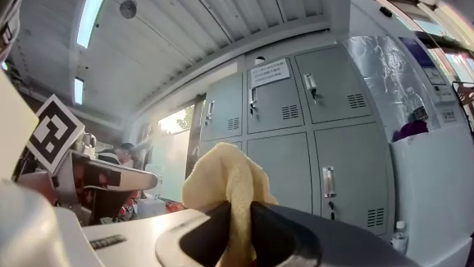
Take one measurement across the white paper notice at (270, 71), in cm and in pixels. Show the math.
True size ≈ 21.4 cm
Edge pixels: (250, 78), (288, 67)
Size in the image = √((288 - 250)² + (78 - 67)²) = 40 px
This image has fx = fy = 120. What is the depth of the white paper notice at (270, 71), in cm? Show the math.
Depth = focal length × true size / size in the image = 120 × 21.4 / 40 = 64.2 cm
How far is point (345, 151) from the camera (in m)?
0.377
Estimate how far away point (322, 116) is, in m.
0.451
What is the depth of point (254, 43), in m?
1.329
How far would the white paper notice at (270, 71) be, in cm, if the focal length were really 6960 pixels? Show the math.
Depth = focal length × true size / size in the image = 6960 × 21.4 / 40 = 3723.6 cm
